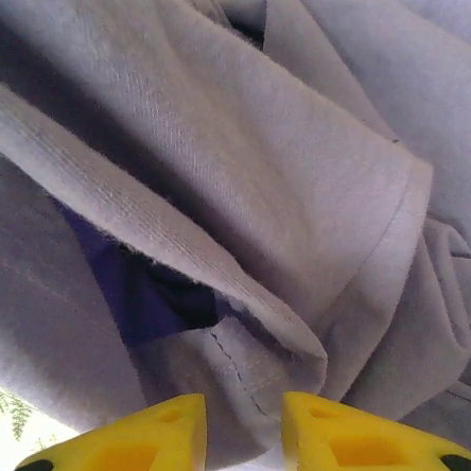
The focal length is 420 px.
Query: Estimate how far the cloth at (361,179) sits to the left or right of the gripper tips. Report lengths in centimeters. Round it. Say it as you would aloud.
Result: Right by three centimetres.
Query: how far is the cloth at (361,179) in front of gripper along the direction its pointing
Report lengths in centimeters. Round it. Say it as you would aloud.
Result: Four centimetres.
